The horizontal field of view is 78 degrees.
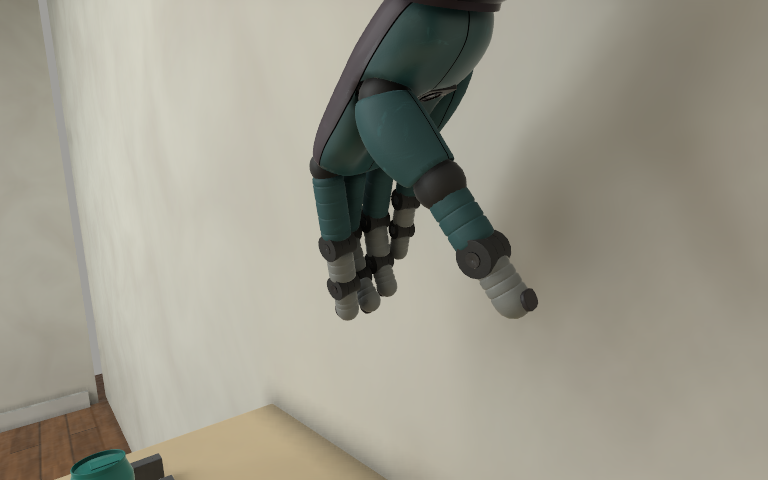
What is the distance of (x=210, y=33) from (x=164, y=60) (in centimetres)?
28.8

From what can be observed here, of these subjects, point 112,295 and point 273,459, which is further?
point 112,295

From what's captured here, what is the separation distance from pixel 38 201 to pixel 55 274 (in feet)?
1.500

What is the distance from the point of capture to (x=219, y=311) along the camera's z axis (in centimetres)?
84.9

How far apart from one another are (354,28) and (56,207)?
3225mm

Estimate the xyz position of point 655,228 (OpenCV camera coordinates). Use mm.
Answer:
(136, -6, 236)

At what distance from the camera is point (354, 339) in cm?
48.4

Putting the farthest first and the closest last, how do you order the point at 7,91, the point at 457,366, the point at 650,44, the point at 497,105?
the point at 7,91 → the point at 457,366 → the point at 497,105 → the point at 650,44

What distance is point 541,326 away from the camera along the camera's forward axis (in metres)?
0.298

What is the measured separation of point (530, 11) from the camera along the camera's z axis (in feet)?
0.909

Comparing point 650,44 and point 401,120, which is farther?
point 650,44

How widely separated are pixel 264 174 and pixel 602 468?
1.613 ft

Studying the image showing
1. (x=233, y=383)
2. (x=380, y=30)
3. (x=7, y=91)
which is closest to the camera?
(x=380, y=30)

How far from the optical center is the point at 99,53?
1.571 m

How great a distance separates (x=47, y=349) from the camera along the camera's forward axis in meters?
2.904

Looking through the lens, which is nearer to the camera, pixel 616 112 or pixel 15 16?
pixel 616 112

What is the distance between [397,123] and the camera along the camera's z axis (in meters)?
0.191

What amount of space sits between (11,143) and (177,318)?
2.526 m

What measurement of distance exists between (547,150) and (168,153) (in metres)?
0.918

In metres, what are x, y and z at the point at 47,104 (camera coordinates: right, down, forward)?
(-2.078, -0.837, 2.918)

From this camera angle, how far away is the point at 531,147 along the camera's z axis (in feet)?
0.945

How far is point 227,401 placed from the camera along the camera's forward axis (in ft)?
2.886

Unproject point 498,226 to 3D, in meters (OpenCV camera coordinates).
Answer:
(0.077, -0.009, 0.316)
